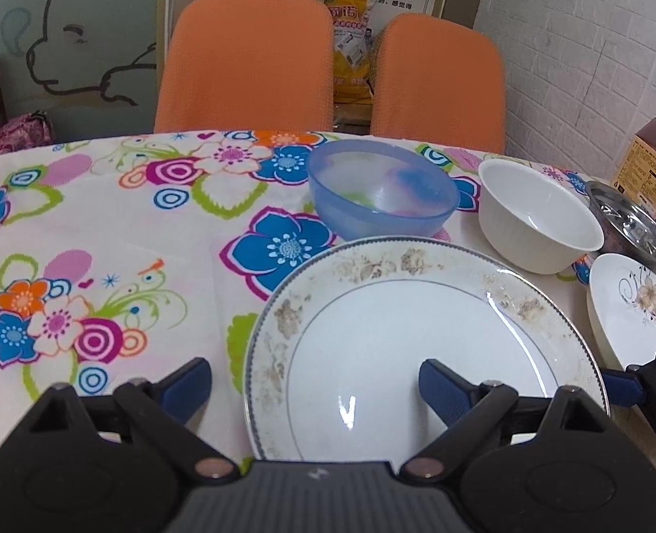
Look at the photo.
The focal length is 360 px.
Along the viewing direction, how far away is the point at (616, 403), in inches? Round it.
5
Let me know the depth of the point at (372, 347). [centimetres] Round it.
16
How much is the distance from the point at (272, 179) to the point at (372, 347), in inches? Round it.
7
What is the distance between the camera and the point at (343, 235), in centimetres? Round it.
22
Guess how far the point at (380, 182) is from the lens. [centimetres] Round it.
27
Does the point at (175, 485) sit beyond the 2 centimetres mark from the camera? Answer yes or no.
yes
